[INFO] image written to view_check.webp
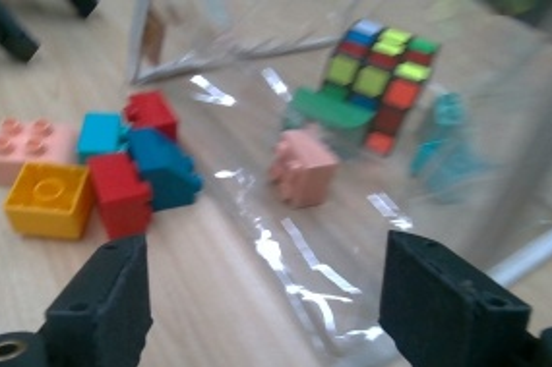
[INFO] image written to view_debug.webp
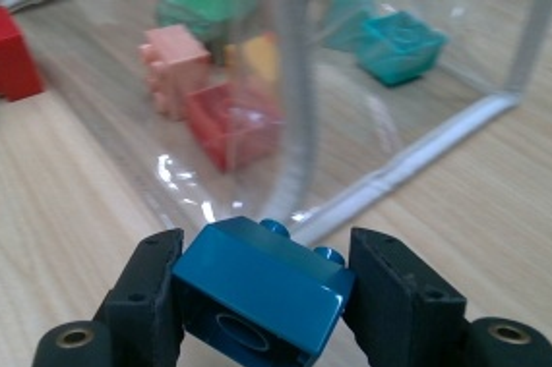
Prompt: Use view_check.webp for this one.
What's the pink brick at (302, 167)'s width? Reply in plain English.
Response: About 0.033 metres.

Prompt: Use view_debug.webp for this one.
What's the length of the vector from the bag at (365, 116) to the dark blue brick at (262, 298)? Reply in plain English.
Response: I get 0.165 metres.

